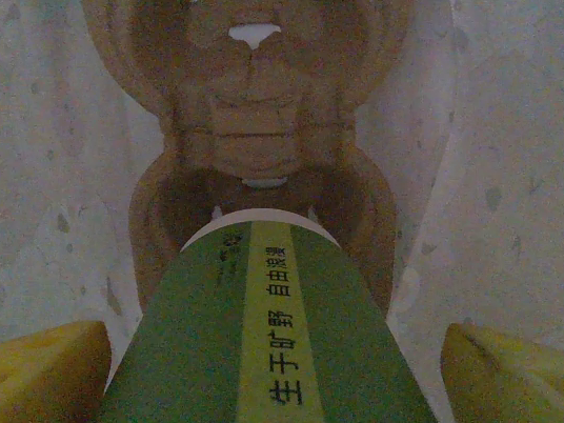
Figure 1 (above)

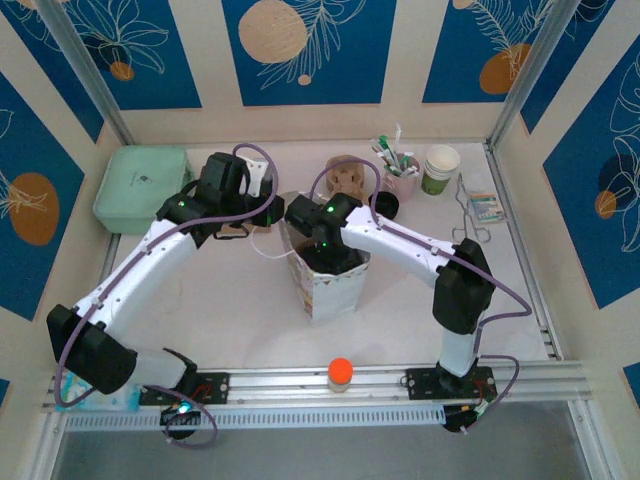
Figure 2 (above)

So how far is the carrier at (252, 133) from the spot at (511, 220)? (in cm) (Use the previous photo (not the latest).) 14.4 centimeters.
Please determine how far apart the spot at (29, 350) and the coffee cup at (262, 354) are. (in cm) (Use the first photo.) 4.4 centimeters.
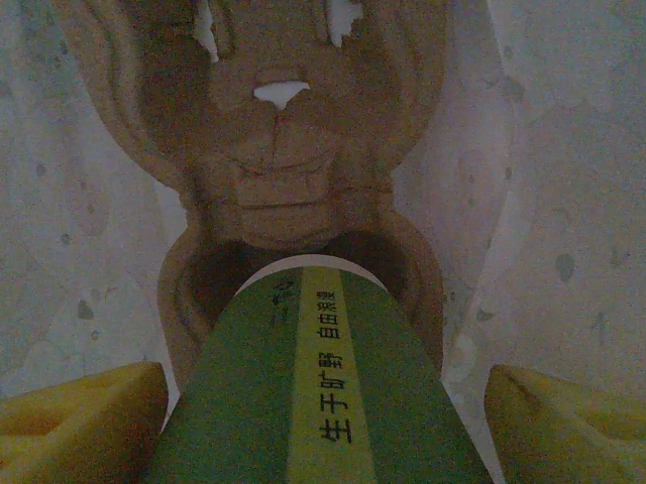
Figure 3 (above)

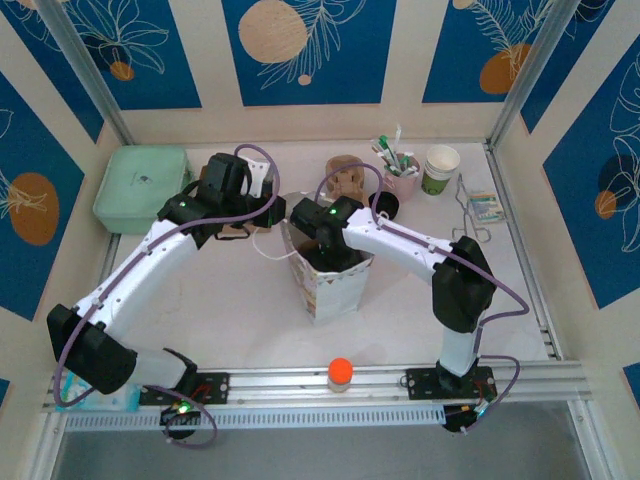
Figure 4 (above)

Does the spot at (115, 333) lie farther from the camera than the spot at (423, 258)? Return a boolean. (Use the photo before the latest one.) True
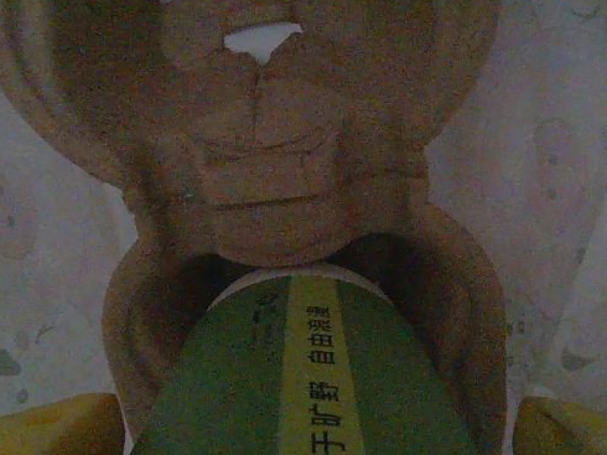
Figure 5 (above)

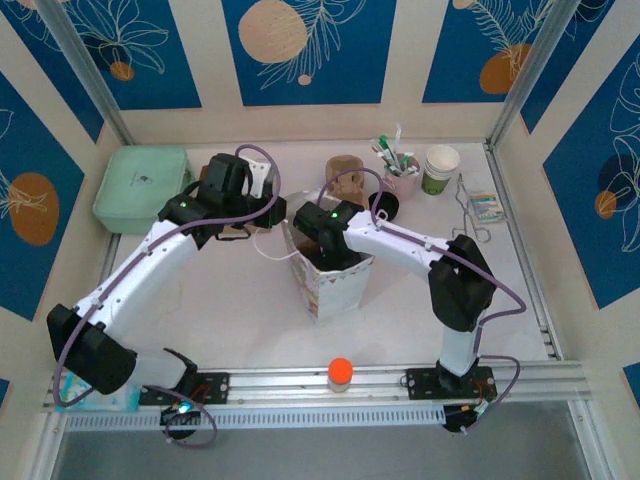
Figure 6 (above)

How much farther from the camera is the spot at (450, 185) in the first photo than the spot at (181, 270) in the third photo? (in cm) 4.6 centimeters.
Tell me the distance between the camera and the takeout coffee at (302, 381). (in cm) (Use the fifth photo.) 7.9 centimeters.
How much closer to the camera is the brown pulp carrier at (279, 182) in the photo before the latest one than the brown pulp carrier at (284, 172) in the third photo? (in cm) 2.3 centimeters.
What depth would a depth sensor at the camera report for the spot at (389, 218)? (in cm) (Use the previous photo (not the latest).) 12.6 centimeters.
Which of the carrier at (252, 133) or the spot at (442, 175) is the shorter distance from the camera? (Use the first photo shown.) The carrier at (252, 133).
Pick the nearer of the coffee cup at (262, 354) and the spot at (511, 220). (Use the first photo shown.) The coffee cup at (262, 354).
